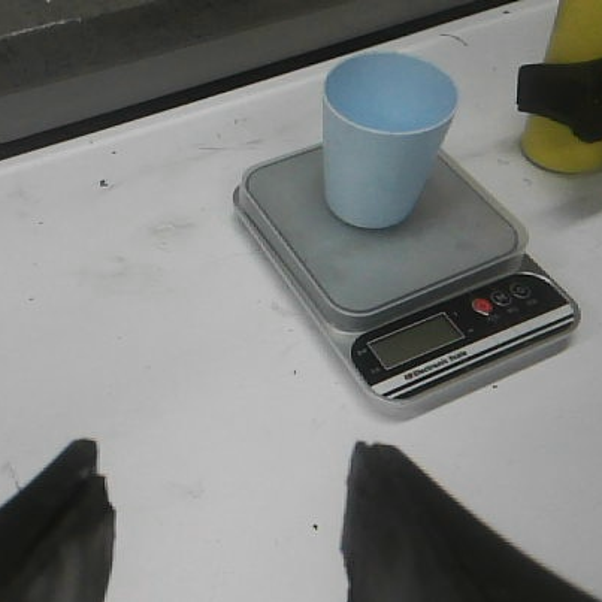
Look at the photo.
Could you tell me the width of the cup at <389, 100>, in mm? Answer: 65 mm
Estimate the actual length of the cup at <389, 100>. (in mm) Answer: 100 mm
i need the depth for the scale at <435, 305>
(in mm) Answer: 439 mm
